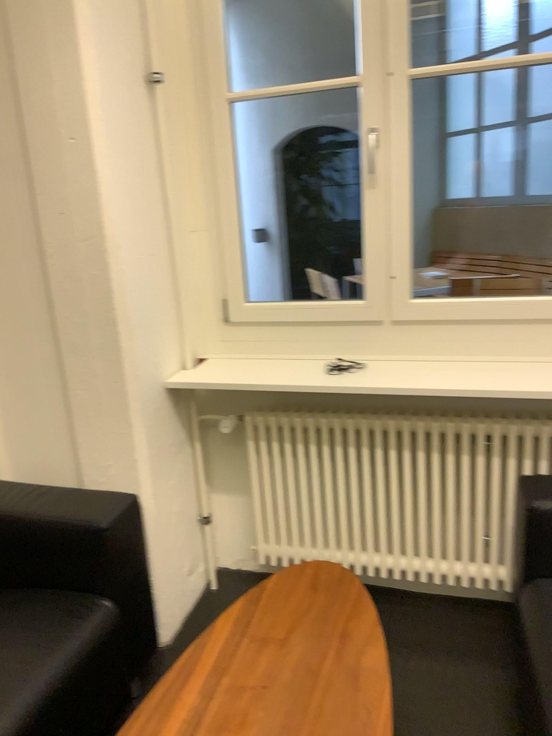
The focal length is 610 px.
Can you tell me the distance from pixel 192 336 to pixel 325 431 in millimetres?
605

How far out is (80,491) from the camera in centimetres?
183

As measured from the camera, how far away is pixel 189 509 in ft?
7.28

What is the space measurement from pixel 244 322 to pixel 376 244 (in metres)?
0.58

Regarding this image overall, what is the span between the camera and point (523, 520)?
2.15 meters

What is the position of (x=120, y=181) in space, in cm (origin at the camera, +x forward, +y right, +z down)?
(178, -45, -52)

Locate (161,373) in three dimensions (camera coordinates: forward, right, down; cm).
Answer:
(201, -37, 5)

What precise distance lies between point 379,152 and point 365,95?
0.62ft

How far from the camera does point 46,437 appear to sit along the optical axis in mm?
2105

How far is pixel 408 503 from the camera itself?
2.08 metres

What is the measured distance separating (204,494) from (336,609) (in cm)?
86

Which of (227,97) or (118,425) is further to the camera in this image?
(227,97)

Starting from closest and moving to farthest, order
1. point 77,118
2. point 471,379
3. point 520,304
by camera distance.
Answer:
point 77,118, point 471,379, point 520,304

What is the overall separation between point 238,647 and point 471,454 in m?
0.95

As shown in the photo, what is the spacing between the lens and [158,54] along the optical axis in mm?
1930

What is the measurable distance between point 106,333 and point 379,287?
935 mm

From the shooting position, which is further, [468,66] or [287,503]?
[287,503]

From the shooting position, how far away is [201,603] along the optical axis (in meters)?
2.29

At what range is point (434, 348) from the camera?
6.99 ft

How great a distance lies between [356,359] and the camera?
217 centimetres

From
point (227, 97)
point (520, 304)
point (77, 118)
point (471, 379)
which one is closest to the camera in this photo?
point (77, 118)

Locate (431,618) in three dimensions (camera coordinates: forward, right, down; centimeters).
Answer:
(218, 56, 92)

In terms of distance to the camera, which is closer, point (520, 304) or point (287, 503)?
point (520, 304)
